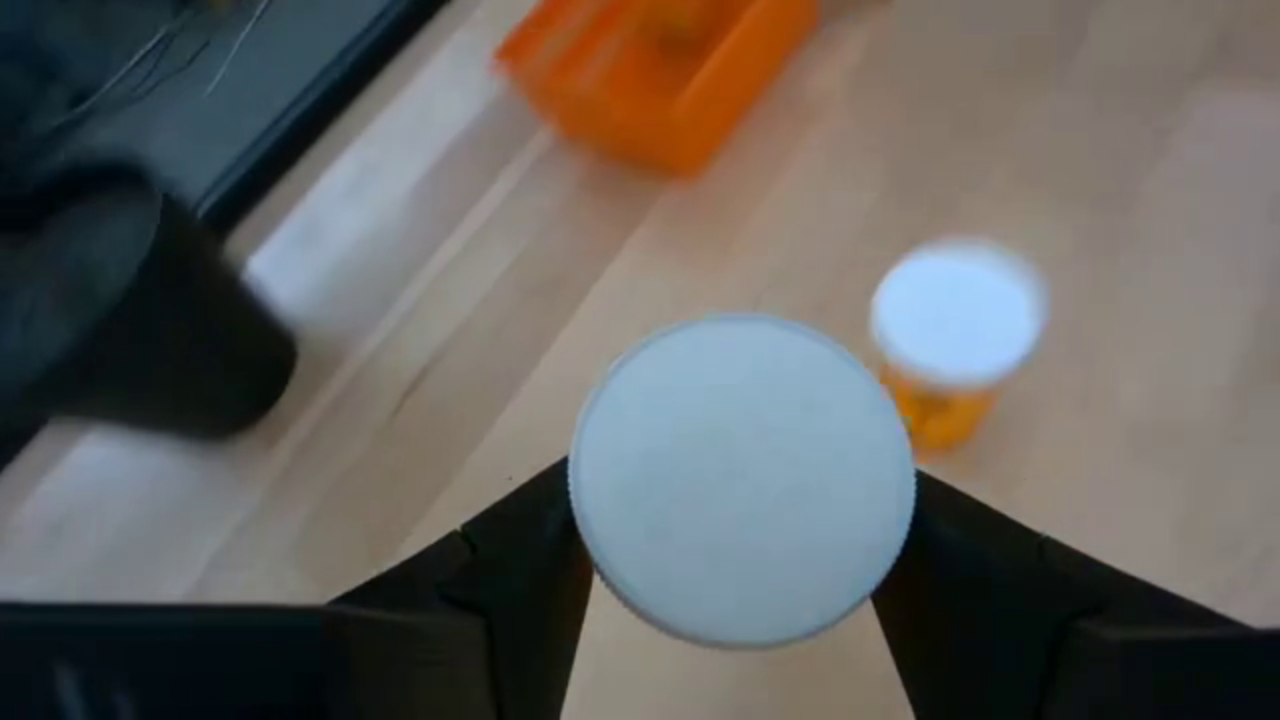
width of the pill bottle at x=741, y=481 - 4.9 centimeters
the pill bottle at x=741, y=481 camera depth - 9.2 centimeters
